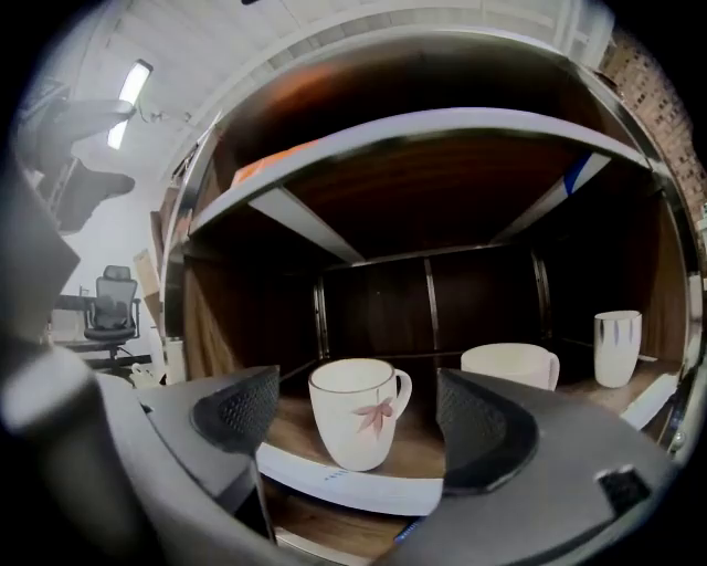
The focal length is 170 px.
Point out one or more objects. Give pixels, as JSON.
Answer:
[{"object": "tall striped cup", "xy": [618, 347]}, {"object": "low wooden shelf", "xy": [330, 481]}]

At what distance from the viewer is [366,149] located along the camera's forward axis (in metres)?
0.12

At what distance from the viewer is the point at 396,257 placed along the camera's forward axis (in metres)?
0.50

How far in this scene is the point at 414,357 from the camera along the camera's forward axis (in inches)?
17.80

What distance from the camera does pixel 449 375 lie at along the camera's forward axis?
70mm
